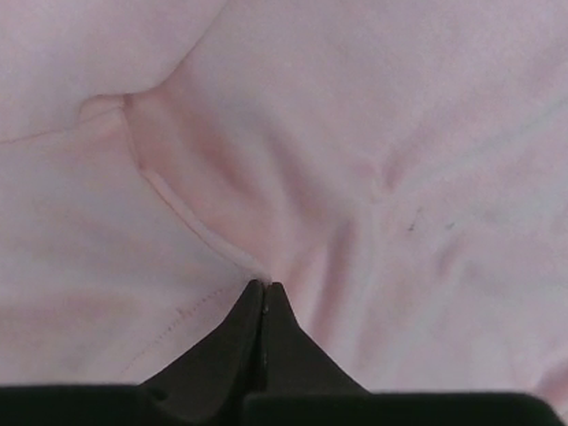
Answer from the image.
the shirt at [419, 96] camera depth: 157 mm
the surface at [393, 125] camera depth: 159 mm
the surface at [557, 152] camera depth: 172 mm
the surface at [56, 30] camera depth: 135 mm
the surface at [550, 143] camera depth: 170 mm
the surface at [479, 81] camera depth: 157 mm
